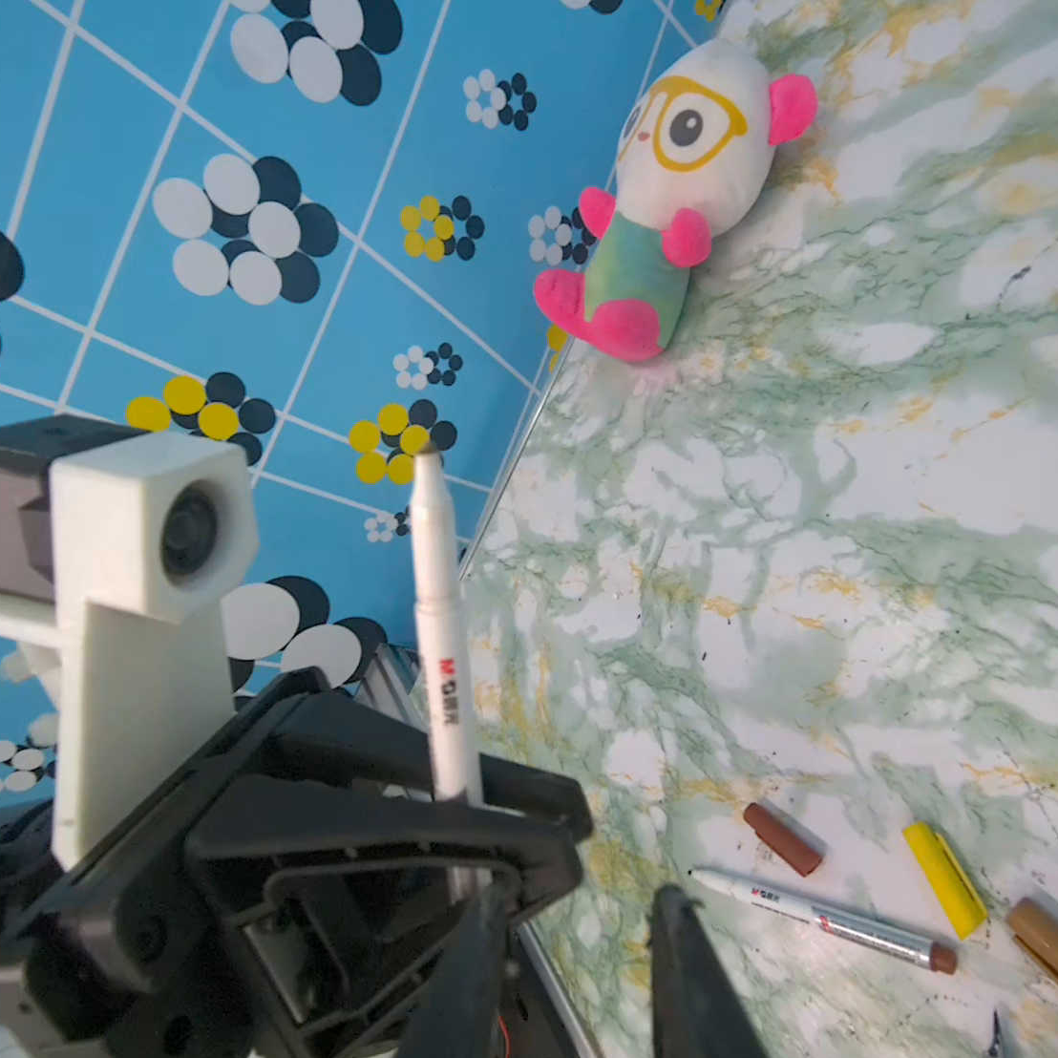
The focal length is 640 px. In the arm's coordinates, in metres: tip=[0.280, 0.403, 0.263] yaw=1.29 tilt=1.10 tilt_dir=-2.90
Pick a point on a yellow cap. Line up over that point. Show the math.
Yellow cap: at (931, 849)
Spot straight below the gripper: (1000, 881)
Offset right in the picture ~ -0.021 m
Offset up in the picture ~ 0.011 m
Picture right, in the arm's axes = (cos(yaw), sin(yaw)) = (cos(1.29), sin(1.29)) = (0.277, 0.961)
Picture up, in the arm's axes = (-sin(yaw), cos(yaw)) = (-0.961, 0.277)
Move = offset right * picture right + offset up * picture up = -0.021 * (0.277, 0.961) + 0.011 * (-0.961, 0.277) = (-0.016, -0.017) m
New position = tip + move = (0.280, 0.403) + (-0.016, -0.017) = (0.264, 0.386) m
Length of the move = sqrt((-0.016)**2 + (-0.017)**2) = 0.023 m
Lined up before the move (within 0.02 m)? 0.023 >= 0.02, so no
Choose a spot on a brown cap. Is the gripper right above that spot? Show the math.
Brown cap: at (759, 817)
Spot straight below the gripper: (1000, 881)
Offset right in the picture ~ -0.099 m
Offset up in the picture ~ 0.027 m
Picture right, in the arm's axes = (cos(yaw), sin(yaw)) = (cos(1.29), sin(1.29)) = (0.277, 0.961)
Picture up, in the arm's axes = (-sin(yaw), cos(yaw)) = (-0.961, 0.277)
Move = offset right * picture right + offset up * picture up = -0.099 * (0.277, 0.961) + 0.027 * (-0.961, 0.277) = (-0.053, -0.088) m
New position = tip + move = (0.280, 0.403) + (-0.053, -0.088) = (0.227, 0.315) m
Length of the move = sqrt((-0.053)**2 + (-0.088)**2) = 0.103 m
Lined up (within 0.02 m)? 0.103 >= 0.02, so no
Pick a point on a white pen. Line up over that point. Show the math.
White pen: at (835, 920)
Spot straight below the gripper: (1000, 881)
Offset right in the picture ~ -0.067 m
Offset up in the picture ~ -0.016 m
Picture right, in the arm's axes = (cos(yaw), sin(yaw)) = (cos(1.29), sin(1.29)) = (0.277, 0.961)
Picture up, in the arm's axes = (-sin(yaw), cos(yaw)) = (-0.961, 0.277)
Move = offset right * picture right + offset up * picture up = -0.067 * (0.277, 0.961) + (-0.016) * (-0.961, 0.277) = (-0.003, -0.069) m
New position = tip + move = (0.280, 0.403) + (-0.003, -0.069) = (0.277, 0.334) m
Length of the move = sqrt((-0.003)**2 + (-0.069)**2) = 0.069 m
Lined up before the move (within 0.02 m)? 0.069 >= 0.02, so no
